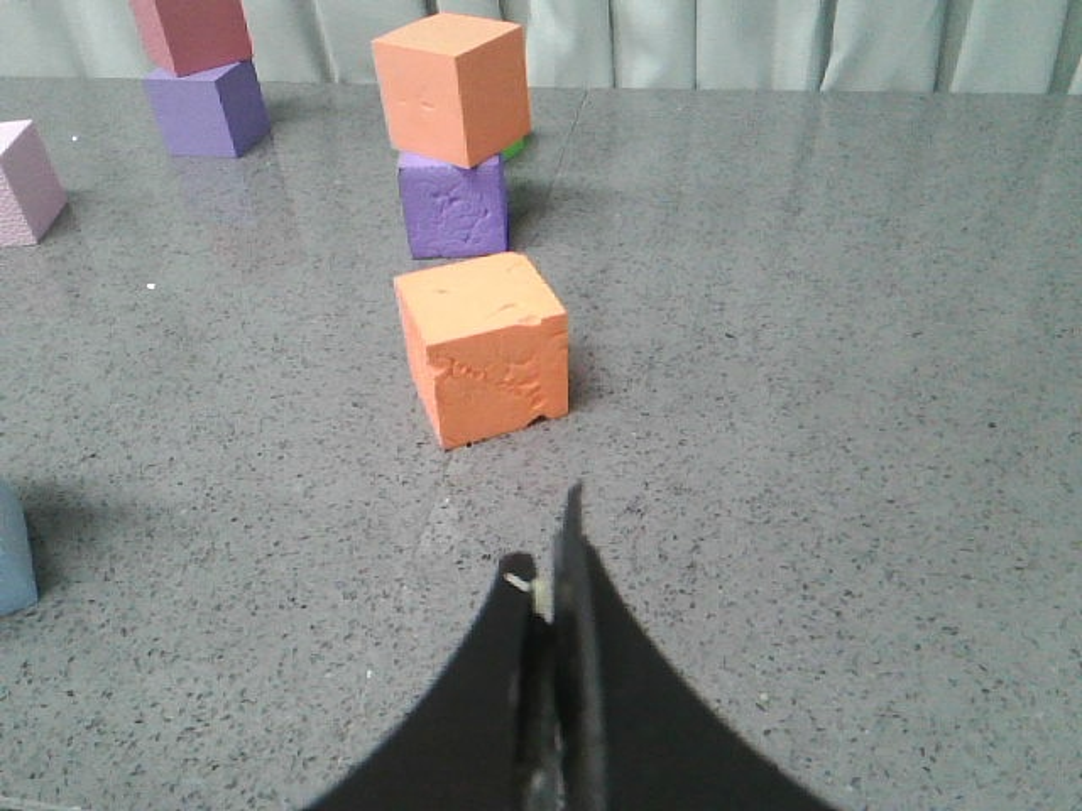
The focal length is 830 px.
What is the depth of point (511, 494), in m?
0.354
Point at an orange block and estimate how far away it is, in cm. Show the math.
Location: (482, 320)
Edge pixels: (468, 260), (510, 429)
Span in the image = √((510 - 468)² + (429 - 260)²) = 174 px
True span ≈ 8.0 cm
Depth = focal length · true span / span in the image = 830 · 8.0 / 174 = 38.2 cm
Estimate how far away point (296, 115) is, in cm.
70.5
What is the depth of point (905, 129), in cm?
62.4
